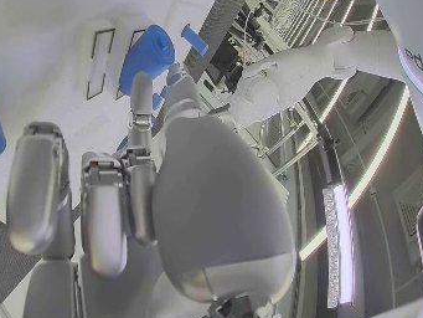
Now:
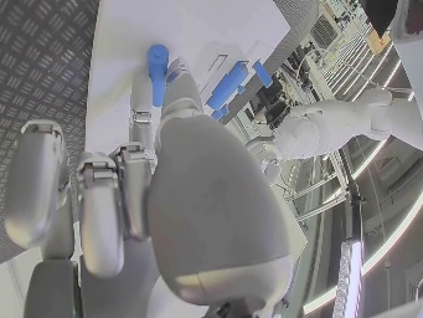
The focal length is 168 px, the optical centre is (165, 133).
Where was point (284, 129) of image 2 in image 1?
[238, 94]
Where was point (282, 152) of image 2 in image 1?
[238, 120]
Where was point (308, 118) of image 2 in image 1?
[263, 75]
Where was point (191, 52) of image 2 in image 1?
[58, 43]
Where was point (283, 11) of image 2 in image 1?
out of view
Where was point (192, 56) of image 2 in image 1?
[64, 46]
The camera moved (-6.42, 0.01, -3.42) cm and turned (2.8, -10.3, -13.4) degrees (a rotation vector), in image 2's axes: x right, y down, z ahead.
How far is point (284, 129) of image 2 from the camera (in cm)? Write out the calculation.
Same point in image 1: (238, 94)
Lens distortion: too large to triangulate
Estimated depth ≈ 36.5 cm
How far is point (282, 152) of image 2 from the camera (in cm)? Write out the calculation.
Same point in image 1: (238, 120)
Lens distortion: too large to triangulate
Estimated depth ≈ 36.1 cm
